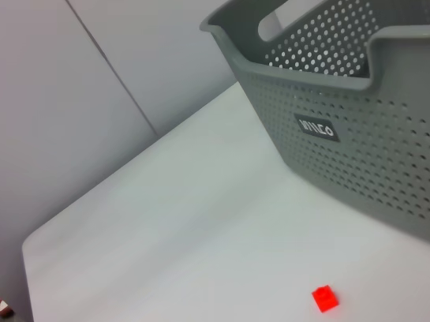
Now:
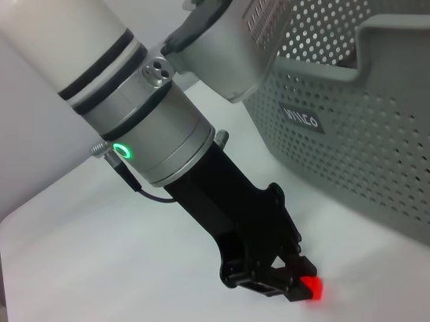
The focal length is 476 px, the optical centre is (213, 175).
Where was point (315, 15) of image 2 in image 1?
[326, 32]
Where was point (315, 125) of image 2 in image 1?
[331, 134]
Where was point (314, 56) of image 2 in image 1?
[325, 71]
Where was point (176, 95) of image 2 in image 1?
moved
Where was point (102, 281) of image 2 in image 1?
[127, 292]
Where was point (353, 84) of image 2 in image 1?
[366, 93]
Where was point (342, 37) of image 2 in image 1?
[352, 53]
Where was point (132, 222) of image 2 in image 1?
[153, 235]
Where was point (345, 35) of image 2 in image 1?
[355, 50]
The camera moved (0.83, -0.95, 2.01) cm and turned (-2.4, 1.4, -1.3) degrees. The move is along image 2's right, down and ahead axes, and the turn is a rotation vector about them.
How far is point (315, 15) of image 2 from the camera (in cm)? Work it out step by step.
Same point in image 1: (326, 32)
Lens distortion: small
Without the rotation = (326, 32) rotated by (2.4, -1.4, 1.3) degrees = (319, 13)
Shift in x = 319 - 315 = 4 px, too small to triangulate
Estimated depth ≈ 55.9 cm
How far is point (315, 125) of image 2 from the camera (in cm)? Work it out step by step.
Same point in image 1: (331, 134)
Lens distortion: small
Without the rotation = (331, 134) rotated by (2.4, -1.4, 1.3) degrees = (320, 117)
Shift in y = 117 - 125 = -8 px, too small to triangulate
Estimated depth ≈ 37.7 cm
